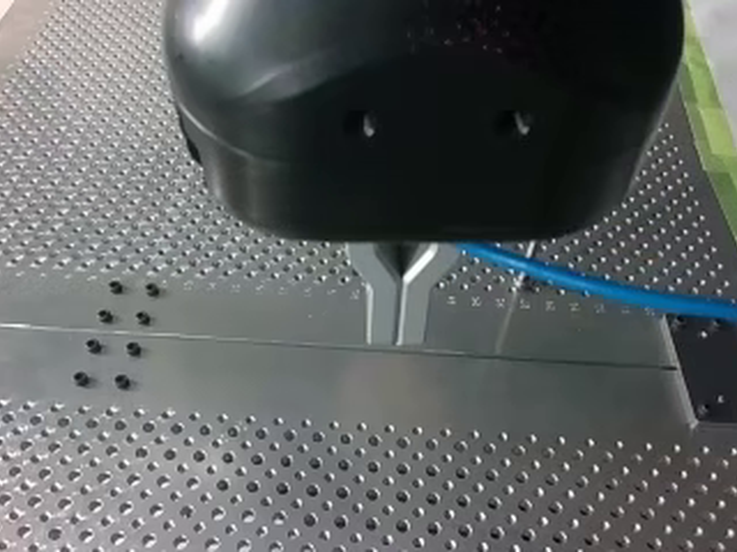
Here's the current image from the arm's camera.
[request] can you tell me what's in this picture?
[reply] a dark, rounded gripper body with grey fingers is over a metal table full of small holes, with a blue cable on the right, a group of small black pieces on the left and some green along the right edge.
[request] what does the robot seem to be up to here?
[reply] it's hard to say for sure, but the gripper seems to be held over the metal table with its fingers close together, and no object is clearly being handled.
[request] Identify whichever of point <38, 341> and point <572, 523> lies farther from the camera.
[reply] Point <38, 341>.
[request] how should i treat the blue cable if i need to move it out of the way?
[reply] lift it gently and avoid kinking it or pulling hard on its end.
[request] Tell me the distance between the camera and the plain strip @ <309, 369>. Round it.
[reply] 53cm.
